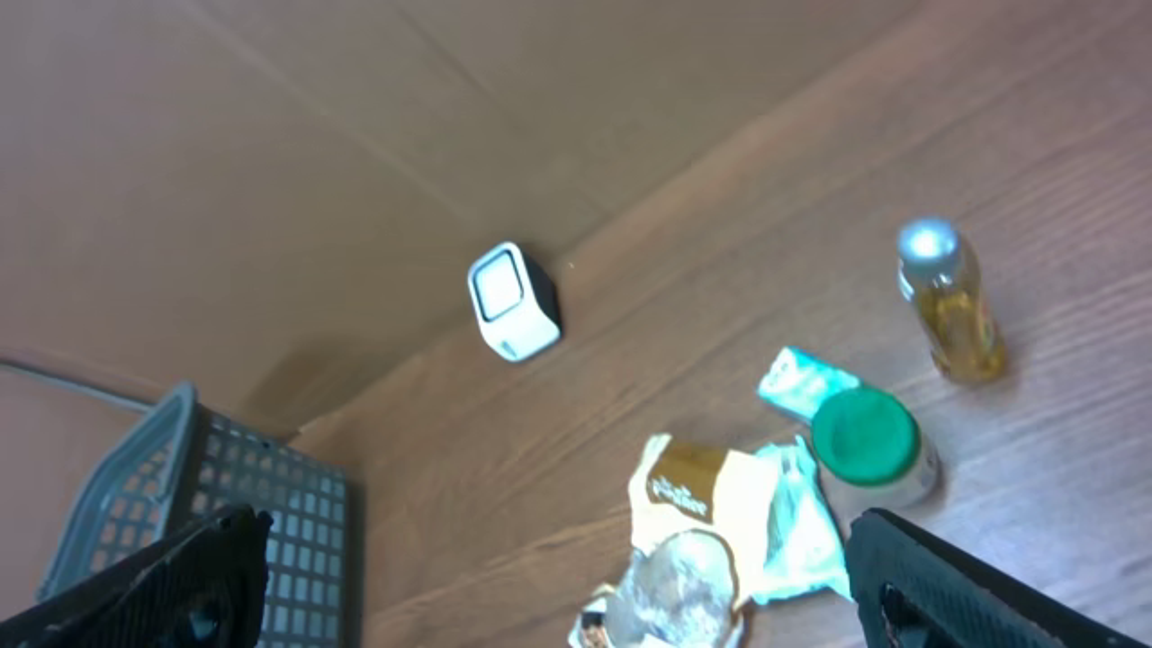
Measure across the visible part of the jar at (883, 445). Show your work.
Physical size ≈ 6.4 cm
Edge pixels: (823, 465), (921, 433)
Size in pixels = √((921 − 823)² + (465 − 433)²) = 103 px
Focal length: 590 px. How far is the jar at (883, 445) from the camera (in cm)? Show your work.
Depth = focal length × physical size / size in pixels = 590 × 6.4 / 103 = 36.7 cm
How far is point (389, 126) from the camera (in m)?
0.649
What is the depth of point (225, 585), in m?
0.084
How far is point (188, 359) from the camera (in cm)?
91.1
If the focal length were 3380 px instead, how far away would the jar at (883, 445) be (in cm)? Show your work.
Depth = focal length × physical size / size in pixels = 3380 × 6.4 / 103 = 210.0 cm
